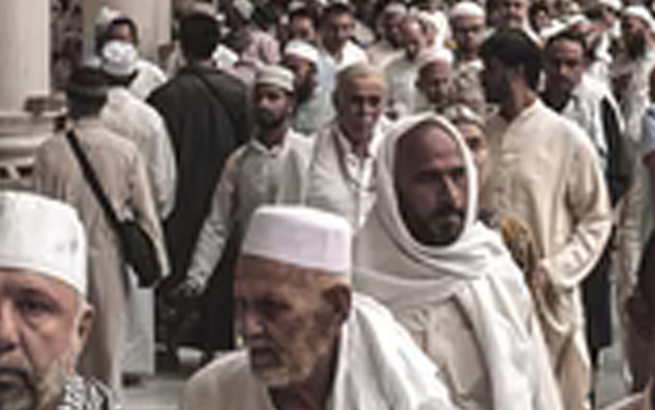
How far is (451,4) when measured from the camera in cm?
2652

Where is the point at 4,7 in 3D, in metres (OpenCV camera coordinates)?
(-1.98, -1.21, 14.68)

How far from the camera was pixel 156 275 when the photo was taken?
31.9 feet

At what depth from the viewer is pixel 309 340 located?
4.30 meters

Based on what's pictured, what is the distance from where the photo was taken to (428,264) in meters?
5.54

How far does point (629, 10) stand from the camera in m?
14.4

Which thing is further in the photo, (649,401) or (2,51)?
(2,51)

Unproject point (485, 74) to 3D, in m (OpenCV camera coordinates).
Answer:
(0.54, -0.44, 8.14)

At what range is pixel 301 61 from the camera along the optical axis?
12141 mm

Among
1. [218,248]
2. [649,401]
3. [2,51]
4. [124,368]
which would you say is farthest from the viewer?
[2,51]

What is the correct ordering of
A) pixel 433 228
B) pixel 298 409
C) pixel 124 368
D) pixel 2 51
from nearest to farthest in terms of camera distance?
pixel 298 409 < pixel 433 228 < pixel 124 368 < pixel 2 51

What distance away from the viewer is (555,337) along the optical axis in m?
7.48

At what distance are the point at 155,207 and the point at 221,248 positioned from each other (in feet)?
3.16

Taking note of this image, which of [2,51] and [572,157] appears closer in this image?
[572,157]

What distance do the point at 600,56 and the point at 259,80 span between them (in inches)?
209

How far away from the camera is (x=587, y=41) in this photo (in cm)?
1454

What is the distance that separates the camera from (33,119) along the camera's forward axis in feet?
47.9

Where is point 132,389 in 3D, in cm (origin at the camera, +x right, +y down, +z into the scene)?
(-94, 89, 1155)

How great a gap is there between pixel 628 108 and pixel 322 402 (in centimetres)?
859

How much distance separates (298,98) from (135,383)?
5.31 feet

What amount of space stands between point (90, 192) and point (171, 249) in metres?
2.55

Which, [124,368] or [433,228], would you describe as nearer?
[433,228]

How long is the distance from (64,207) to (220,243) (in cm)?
580
